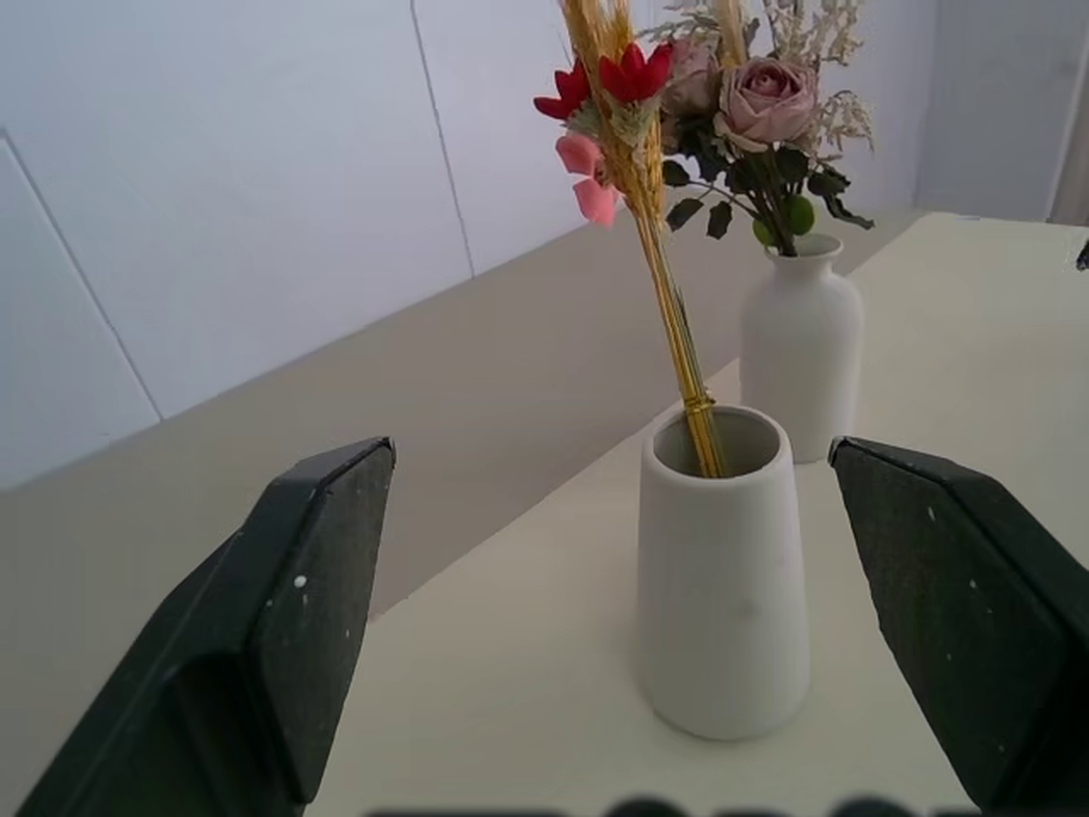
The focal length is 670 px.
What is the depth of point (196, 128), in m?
0.59
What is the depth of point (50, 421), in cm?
57.6
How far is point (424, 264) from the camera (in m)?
0.80
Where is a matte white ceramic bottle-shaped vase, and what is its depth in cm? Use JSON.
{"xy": [803, 315], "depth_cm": 40.6}
